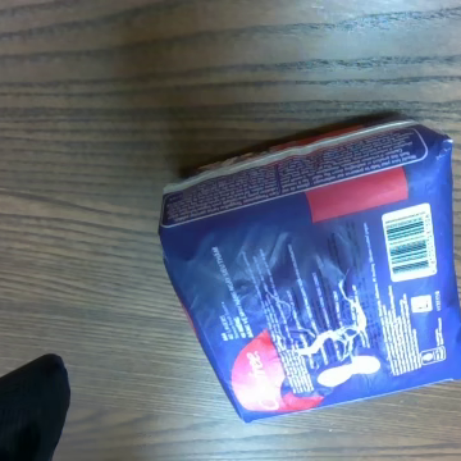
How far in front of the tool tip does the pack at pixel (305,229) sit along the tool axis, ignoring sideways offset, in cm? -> Looks like 7.3 cm.
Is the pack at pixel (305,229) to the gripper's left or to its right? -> Right, that's it.
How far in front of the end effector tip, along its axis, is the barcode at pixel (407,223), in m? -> That'd be 0.074 m.
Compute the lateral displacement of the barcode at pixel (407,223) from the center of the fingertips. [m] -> It comes to 0.051 m right.
